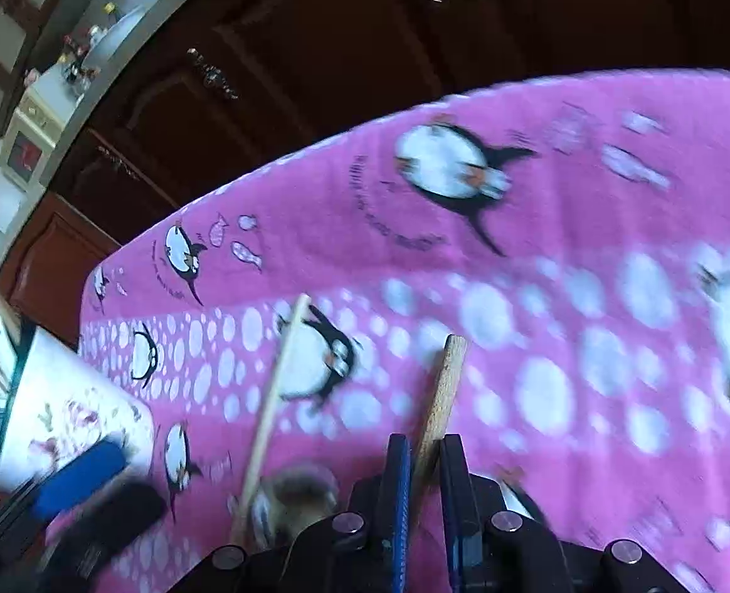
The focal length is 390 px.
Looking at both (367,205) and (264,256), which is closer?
(367,205)

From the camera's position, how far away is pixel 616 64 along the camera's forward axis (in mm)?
425

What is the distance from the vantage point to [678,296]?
96 millimetres

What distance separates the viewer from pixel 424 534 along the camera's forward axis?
113mm

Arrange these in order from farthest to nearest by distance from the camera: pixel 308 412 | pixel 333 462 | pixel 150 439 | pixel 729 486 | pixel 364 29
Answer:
pixel 364 29 → pixel 150 439 → pixel 308 412 → pixel 333 462 → pixel 729 486

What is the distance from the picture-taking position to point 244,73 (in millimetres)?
596

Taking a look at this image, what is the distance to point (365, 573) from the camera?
2.59 inches

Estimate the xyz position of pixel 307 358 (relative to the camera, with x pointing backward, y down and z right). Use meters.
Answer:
(-0.181, 0.029, -0.028)

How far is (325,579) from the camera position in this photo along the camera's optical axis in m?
0.058

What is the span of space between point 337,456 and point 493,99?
0.158m

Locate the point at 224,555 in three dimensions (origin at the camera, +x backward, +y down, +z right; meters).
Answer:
(-0.063, 0.051, -0.031)

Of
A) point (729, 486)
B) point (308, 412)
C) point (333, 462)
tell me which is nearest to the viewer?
point (729, 486)

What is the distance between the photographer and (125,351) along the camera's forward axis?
307 millimetres

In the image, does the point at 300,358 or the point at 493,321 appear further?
the point at 300,358

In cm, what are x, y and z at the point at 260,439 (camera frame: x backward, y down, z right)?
(-17.1, 6.6, -5.1)

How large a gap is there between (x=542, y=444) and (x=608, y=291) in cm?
5.7

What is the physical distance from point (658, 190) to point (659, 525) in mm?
110

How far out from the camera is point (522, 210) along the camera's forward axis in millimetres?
130

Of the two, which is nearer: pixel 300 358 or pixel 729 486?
pixel 729 486

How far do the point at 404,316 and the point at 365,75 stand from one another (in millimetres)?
568

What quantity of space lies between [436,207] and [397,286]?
0.122 ft

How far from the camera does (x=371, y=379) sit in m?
0.157

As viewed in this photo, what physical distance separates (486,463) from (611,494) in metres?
0.044
